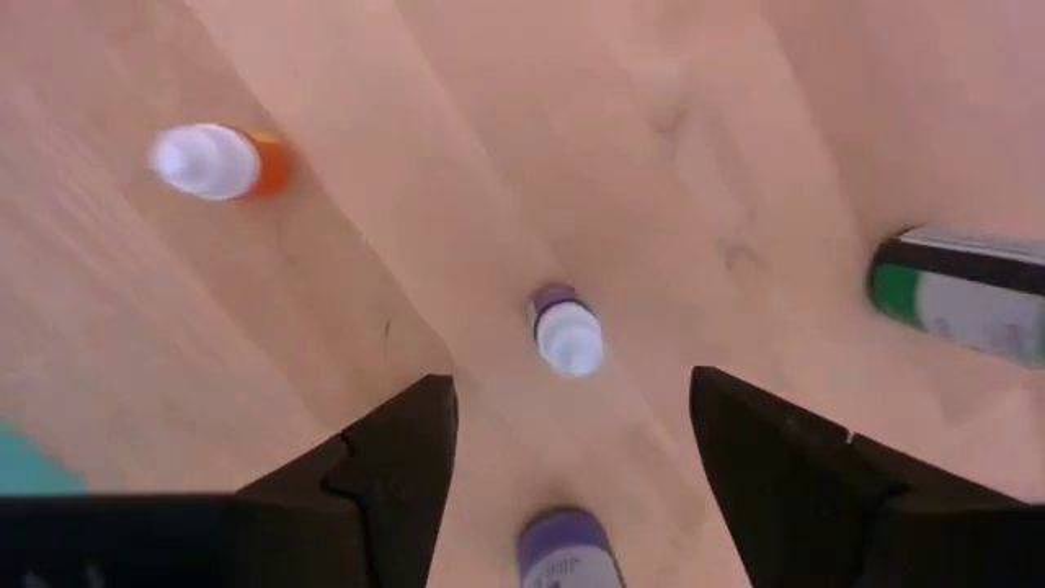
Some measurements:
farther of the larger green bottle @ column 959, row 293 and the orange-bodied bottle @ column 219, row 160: The larger green bottle
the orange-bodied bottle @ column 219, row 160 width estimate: 1.7 cm
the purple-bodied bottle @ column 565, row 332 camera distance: 14.4 cm
